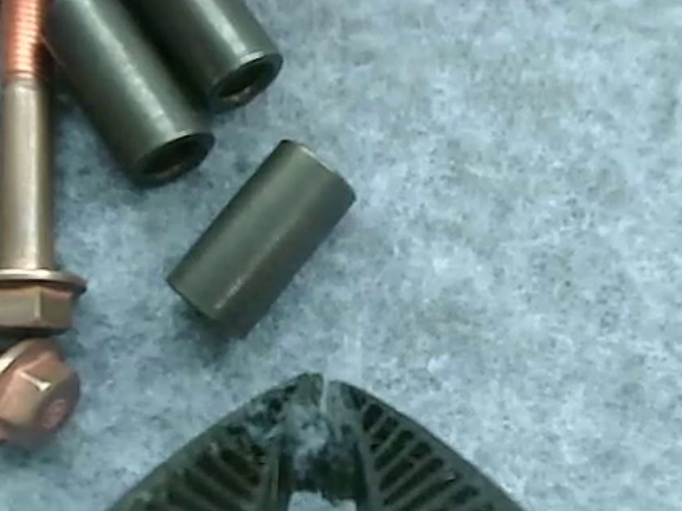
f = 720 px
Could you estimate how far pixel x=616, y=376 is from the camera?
around 0.137 m
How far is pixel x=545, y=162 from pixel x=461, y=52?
around 0.028 m
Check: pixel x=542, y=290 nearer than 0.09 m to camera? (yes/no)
no
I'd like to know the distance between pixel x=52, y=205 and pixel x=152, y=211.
around 0.018 m
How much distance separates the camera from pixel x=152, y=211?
around 0.143 m
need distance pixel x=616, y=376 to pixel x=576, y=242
around 0.027 m
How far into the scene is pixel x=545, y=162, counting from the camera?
around 0.143 m
